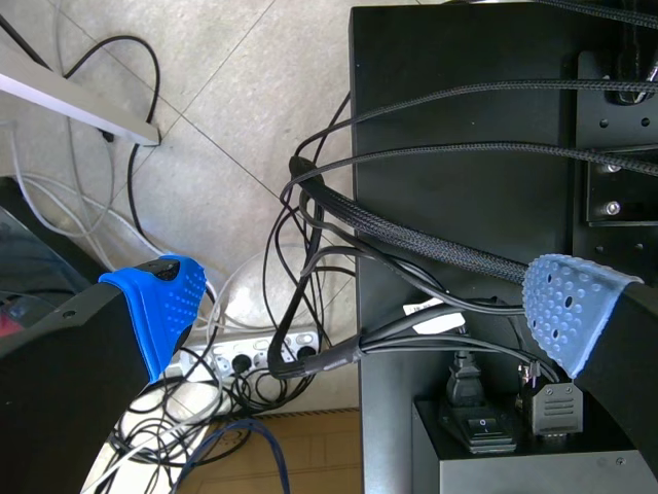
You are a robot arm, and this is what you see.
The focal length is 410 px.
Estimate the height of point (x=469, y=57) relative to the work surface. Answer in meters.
0.000 meters.
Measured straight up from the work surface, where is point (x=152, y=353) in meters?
0.220 meters.
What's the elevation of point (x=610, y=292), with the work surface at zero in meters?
0.232 meters.
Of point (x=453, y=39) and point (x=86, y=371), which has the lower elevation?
Point (x=453, y=39).
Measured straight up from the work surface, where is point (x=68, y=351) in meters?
0.243 meters.
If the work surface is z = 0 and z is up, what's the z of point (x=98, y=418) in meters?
0.235 meters.
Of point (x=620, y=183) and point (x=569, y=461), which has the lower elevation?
Point (x=620, y=183).
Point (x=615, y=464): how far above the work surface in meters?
0.080 meters.
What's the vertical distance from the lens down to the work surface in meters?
0.308 meters.
